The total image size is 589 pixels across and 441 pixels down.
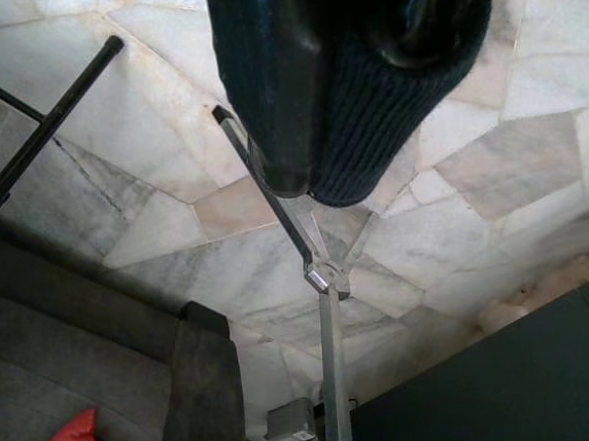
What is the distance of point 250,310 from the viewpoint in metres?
1.116

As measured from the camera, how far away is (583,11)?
683 millimetres

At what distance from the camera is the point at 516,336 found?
0.843 meters

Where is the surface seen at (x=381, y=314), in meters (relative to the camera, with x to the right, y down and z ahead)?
(0.248, 0.268, 1.168)

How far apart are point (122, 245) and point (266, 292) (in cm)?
36.8

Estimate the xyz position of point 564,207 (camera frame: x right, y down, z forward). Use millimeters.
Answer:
(644, -32, 954)

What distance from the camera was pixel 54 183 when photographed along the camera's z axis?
0.829 meters

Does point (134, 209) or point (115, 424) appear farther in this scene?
point (134, 209)

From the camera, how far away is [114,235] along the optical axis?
91.9cm

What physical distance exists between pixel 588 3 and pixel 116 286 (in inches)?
44.35

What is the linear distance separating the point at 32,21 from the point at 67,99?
0.532ft

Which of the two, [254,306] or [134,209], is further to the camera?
[254,306]

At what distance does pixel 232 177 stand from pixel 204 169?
0.058 meters

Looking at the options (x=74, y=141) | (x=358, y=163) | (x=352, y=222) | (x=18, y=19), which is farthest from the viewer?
(x=352, y=222)

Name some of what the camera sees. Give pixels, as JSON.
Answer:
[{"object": "dark knitted cloth", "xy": [390, 98]}]

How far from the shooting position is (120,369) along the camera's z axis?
77.9cm

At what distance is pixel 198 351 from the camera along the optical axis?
0.953m

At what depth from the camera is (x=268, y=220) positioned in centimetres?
92.4
